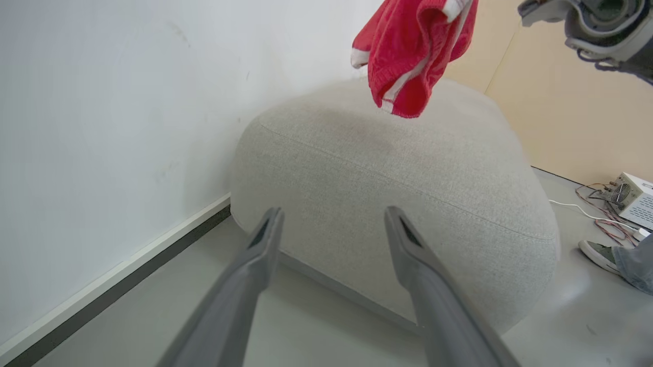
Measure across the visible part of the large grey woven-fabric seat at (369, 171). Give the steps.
True size ≈ 50.6 cm
Edges: (260, 115), (554, 268)
Size in pixels = √((554 − 260)² + (268 − 115)²) = 331 px
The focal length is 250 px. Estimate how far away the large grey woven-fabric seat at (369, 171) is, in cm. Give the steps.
Distance = focal length × true size / size in pixels = 250 × 50.6 / 331 = 38.2 cm
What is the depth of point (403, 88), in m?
0.306
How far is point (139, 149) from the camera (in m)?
0.383
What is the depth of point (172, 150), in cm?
44.1
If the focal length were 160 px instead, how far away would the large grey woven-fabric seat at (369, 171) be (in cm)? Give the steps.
Distance = focal length × true size / size in pixels = 160 × 50.6 / 331 = 24.5 cm
